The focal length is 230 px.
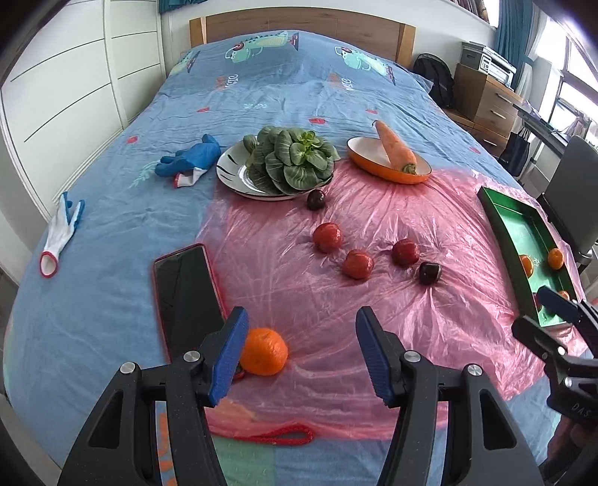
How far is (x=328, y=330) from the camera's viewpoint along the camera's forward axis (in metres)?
0.209

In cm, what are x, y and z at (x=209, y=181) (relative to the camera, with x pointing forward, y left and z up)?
(33.6, 14.5, 11.3)

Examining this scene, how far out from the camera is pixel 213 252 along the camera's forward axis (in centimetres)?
26.0

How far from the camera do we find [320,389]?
17.8cm

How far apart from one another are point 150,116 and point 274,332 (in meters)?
0.881

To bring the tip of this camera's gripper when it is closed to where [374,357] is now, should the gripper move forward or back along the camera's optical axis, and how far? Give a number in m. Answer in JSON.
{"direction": "back", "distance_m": 0.052}

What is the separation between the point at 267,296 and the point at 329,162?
0.211 metres

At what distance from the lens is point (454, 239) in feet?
0.905

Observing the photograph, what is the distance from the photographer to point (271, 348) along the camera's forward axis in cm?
17.9

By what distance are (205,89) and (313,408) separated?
111.6 cm

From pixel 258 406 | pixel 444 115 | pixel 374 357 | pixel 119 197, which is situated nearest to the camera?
pixel 374 357

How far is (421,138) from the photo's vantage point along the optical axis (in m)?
0.518

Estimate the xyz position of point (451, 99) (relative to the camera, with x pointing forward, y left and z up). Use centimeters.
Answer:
(114.1, -112.9, 113.8)

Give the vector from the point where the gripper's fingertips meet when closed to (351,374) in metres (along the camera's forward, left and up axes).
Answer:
(0.054, -0.047, -0.075)

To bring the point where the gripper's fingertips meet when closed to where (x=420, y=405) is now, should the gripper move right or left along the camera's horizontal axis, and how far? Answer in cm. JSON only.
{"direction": "right", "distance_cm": 3.5}

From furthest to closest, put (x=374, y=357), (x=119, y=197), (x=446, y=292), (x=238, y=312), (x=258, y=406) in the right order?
(x=119, y=197)
(x=446, y=292)
(x=258, y=406)
(x=238, y=312)
(x=374, y=357)

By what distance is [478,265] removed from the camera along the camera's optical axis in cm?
25.1

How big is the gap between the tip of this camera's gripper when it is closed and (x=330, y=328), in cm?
9.3

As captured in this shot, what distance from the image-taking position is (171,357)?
186 mm

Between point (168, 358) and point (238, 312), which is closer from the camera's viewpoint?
point (238, 312)

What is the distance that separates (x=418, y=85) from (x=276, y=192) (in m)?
1.314

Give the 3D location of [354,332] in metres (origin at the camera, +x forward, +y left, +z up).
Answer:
(0.207, -0.052, -0.077)

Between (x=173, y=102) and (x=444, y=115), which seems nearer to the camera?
(x=173, y=102)

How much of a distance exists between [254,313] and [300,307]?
0.154ft

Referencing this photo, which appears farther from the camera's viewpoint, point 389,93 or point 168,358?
point 389,93

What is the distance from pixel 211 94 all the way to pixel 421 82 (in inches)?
51.12

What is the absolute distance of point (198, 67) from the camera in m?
0.781
